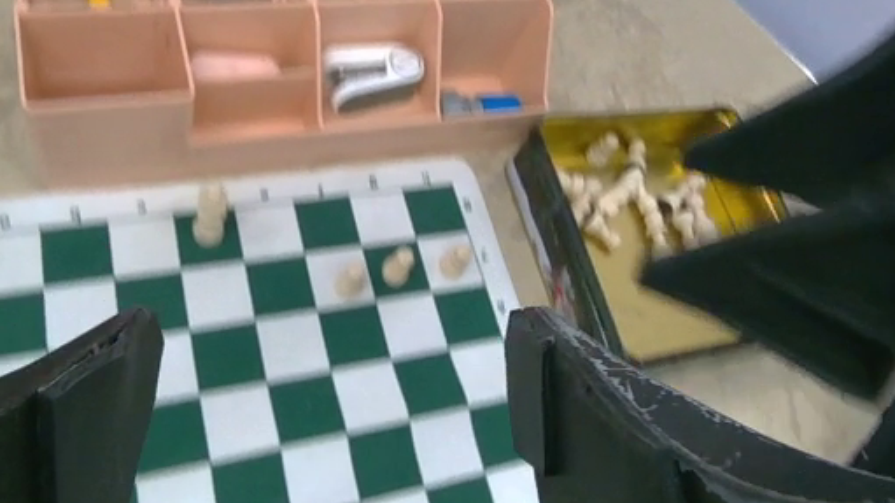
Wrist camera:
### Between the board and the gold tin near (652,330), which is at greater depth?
That's the gold tin.

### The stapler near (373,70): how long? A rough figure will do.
That's around 6 cm.

